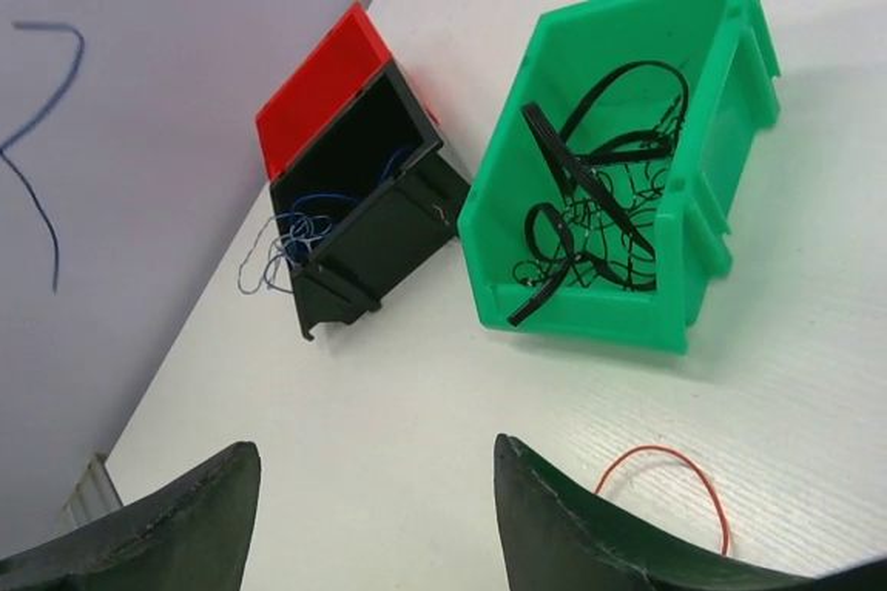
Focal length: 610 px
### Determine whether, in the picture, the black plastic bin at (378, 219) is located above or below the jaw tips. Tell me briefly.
In the picture, the black plastic bin at (378, 219) is above the jaw tips.

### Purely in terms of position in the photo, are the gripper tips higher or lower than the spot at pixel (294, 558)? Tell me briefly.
The gripper tips are higher in the photo.

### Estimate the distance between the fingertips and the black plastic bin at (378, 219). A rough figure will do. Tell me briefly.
29 centimetres.

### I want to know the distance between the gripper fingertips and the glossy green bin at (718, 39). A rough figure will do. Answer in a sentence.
Distance is 25 centimetres.

